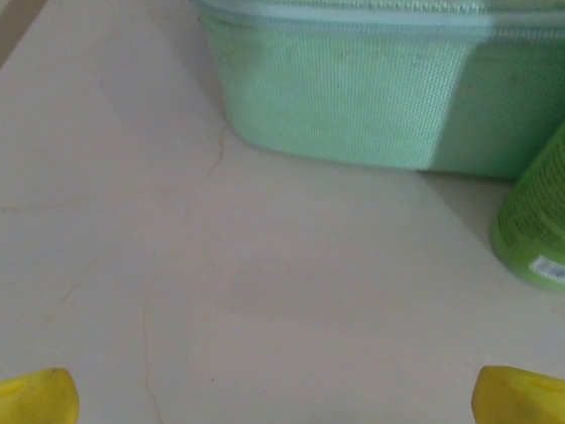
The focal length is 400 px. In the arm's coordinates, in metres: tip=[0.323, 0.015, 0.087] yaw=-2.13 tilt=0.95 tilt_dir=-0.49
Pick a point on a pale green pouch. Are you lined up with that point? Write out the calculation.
Pale green pouch: at (377, 100)
Where the gripper would land if it went straight down: (289, 416)
Error right in the picture: about 0.042 m
Error up in the picture: about 0.112 m
Picture right, in the arm's axes = (cos(yaw), sin(yaw)) = (cos(-2.13), sin(-2.13)) = (-0.531, -0.848)
Picture up, in the arm's axes = (-sin(yaw), cos(yaw)) = (0.848, -0.531)
Move = error right * picture right + error up * picture up = 0.042 * (-0.531, -0.848) + 0.112 * (0.848, -0.531) = (0.073, -0.095) m
Goal = tip + move = (0.323, 0.015) + (0.073, -0.095) = (0.396, -0.080) m
Length of the move = sqrt(0.073^2 + (-0.095)^2) = 0.120 m
Lined up (within 0.02 m)? 0.120 >= 0.02, so no
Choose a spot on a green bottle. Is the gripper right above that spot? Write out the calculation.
Green bottle: at (549, 221)
Where the gripper would land if it went straight down: (289, 416)
Error right in the picture: about 0.096 m
Error up in the picture: about 0.058 m
Picture right, in the arm's axes = (cos(yaw), sin(yaw)) = (cos(-2.13), sin(-2.13)) = (-0.531, -0.848)
Picture up, in the arm's axes = (-sin(yaw), cos(yaw)) = (0.848, -0.531)
Move = error right * picture right + error up * picture up = 0.096 * (-0.531, -0.848) + 0.058 * (0.848, -0.531) = (-0.002, -0.112) m
Goal = tip + move = (0.323, 0.015) + (-0.002, -0.112) = (0.321, -0.097) m
Length of the move = sqrt((-0.002)^2 + (-0.112)^2) = 0.112 m
Lined up (within 0.02 m)? 0.112 >= 0.02, so no
